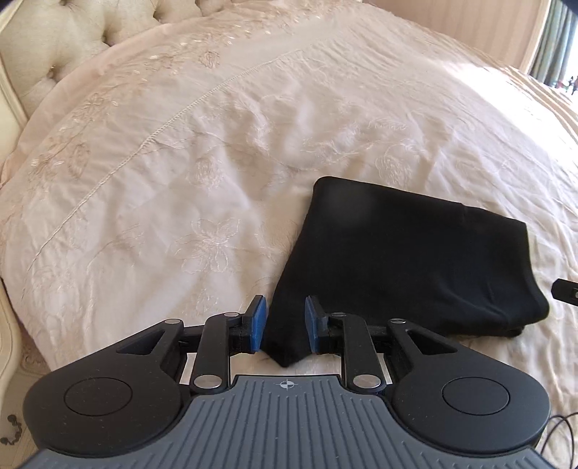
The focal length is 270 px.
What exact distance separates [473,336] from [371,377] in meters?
0.246

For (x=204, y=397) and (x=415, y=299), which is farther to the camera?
(x=415, y=299)

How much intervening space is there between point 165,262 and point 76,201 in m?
0.155

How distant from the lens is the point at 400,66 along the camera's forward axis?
1.799ft

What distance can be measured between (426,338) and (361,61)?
0.661 meters

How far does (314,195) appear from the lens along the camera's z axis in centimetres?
30.4

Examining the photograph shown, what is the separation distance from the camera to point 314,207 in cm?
29.1

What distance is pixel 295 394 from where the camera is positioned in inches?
2.27

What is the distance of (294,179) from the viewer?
328mm

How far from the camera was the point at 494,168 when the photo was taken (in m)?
0.353

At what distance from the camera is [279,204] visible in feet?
1.021

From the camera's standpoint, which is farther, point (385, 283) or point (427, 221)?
point (427, 221)

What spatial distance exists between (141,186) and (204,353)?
0.276 meters

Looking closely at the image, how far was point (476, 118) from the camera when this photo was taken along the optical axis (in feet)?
1.465

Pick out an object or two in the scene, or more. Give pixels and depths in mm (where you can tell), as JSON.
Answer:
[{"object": "window", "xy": [573, 65]}, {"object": "black pants", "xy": [405, 260], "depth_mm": 257}]

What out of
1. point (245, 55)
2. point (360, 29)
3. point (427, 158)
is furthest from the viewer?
point (360, 29)

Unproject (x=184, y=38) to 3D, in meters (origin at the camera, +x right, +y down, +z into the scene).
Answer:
(-0.205, -0.406, 0.394)

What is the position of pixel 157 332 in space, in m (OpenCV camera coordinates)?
(-0.047, 0.033, 0.086)
